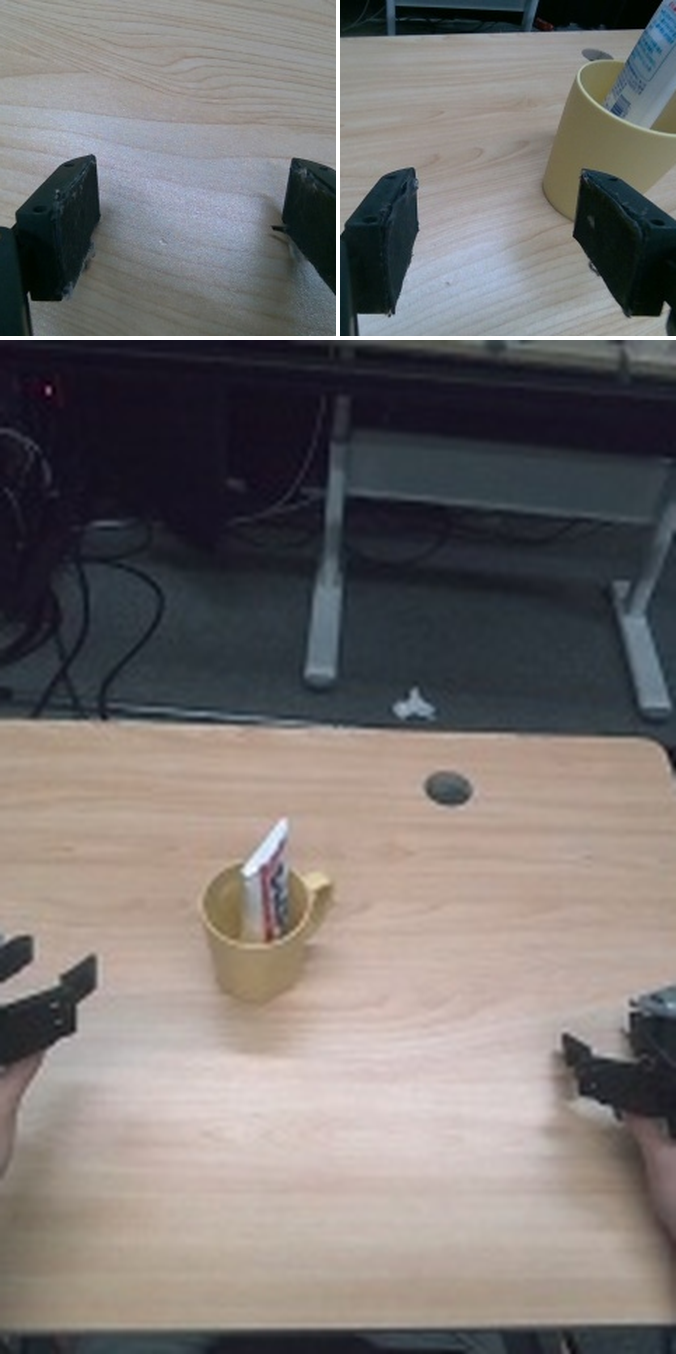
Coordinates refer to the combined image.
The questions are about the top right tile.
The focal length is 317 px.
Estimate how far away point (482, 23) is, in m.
1.996
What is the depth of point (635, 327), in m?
0.201
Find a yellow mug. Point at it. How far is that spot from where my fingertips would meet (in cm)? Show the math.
Where the fingertips would meet: at (493, 195), depth ≈ 11.4 cm
Yellow mug: at (624, 143), depth ≈ 18.3 cm
Forward = object depth - fingertip depth = 18.3 - 11.4 = 6.9 cm
Right of the fingertips ≈ 8.2 cm
Down from the fingertips ≈ -2.6 cm
Distance = sqrt(forward^2 + right^2 + down^2) = sqrt(6.9^2 + 8.2^2 + (-2.6)^2) = 11.0 cm
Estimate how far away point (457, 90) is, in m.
0.355
